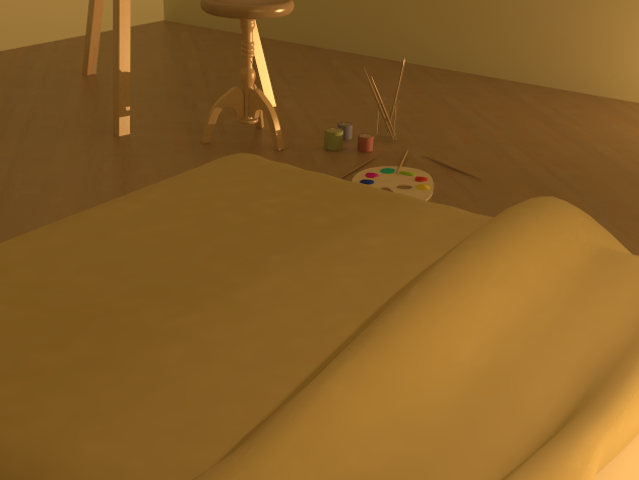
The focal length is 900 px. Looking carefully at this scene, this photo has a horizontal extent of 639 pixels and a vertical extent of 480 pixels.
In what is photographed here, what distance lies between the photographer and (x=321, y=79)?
15.0 ft

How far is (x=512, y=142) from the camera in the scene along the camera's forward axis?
12.1 feet

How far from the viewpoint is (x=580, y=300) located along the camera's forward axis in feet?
4.86

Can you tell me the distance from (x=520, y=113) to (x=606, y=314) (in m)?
2.80

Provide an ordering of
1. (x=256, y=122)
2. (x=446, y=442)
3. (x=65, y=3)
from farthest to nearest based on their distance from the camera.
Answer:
(x=65, y=3) → (x=256, y=122) → (x=446, y=442)

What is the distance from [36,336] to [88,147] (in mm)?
2250

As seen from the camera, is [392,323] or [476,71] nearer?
[392,323]

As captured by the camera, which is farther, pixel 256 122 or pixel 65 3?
pixel 65 3

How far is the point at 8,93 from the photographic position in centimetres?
416

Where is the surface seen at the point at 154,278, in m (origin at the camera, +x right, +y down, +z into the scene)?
(-0.27, 0.06, 1.51)

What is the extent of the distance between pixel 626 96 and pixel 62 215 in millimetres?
2830

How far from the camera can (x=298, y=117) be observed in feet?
12.9

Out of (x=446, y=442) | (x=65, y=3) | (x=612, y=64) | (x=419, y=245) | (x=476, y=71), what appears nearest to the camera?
(x=446, y=442)

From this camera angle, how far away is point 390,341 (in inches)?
47.6

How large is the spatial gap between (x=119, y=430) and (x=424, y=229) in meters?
0.80

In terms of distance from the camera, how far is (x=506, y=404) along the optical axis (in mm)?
1195

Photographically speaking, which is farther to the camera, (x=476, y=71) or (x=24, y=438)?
(x=476, y=71)

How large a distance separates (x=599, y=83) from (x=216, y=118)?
201 centimetres

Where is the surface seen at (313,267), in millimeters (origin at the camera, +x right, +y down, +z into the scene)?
(-10, 49, 1561)

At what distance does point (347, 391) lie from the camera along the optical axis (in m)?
1.11

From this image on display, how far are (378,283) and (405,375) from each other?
1.15ft

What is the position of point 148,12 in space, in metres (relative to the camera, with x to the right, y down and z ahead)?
(-1.09, -1.44, 5.79)

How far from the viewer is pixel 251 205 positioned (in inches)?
71.3
